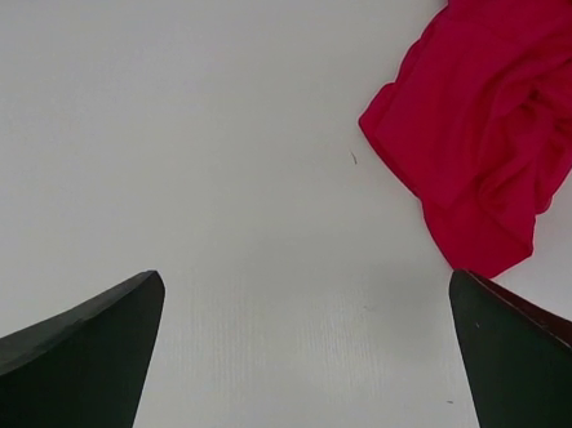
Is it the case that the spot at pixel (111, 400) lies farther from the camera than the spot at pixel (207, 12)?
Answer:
No
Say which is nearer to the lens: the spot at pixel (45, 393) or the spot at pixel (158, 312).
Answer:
The spot at pixel (45, 393)
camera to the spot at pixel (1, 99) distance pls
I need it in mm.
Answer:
620 millimeters
